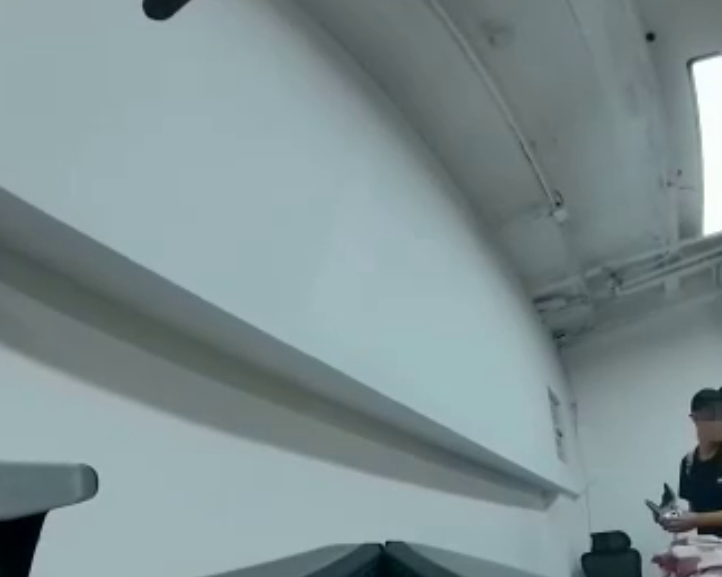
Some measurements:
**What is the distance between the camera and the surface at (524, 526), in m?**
~1.417 m

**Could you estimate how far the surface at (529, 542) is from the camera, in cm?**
~139.0 cm

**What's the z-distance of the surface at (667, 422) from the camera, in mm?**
~1959 mm

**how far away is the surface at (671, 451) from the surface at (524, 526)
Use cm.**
~159.6 cm

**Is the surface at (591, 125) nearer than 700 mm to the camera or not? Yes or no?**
No

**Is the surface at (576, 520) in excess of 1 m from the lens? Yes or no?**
Yes

